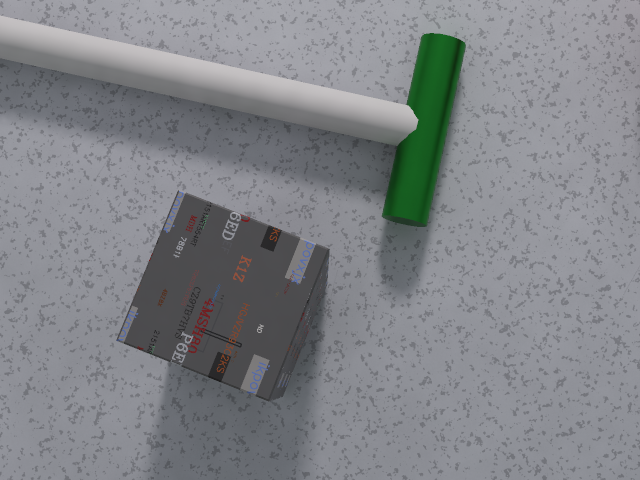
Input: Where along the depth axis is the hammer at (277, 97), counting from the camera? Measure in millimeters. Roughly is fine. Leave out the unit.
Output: 725
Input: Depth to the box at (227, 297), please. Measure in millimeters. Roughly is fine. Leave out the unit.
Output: 538
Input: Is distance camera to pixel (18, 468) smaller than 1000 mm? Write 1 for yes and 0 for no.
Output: 1
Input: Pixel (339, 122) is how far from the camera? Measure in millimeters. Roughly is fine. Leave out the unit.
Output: 726
